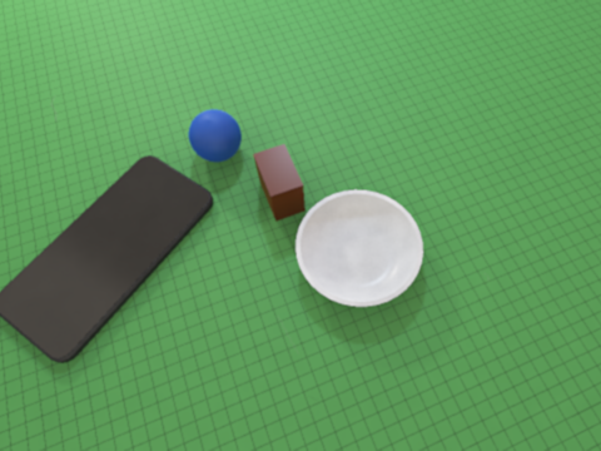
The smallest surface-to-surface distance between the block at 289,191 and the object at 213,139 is 0.025 m.
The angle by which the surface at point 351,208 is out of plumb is 44°.
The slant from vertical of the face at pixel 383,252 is 88°.
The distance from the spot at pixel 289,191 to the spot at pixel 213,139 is 0.073 m.
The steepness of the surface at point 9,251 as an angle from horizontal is 0°.
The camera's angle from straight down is 27°.
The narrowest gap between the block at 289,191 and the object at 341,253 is 0.010 m.
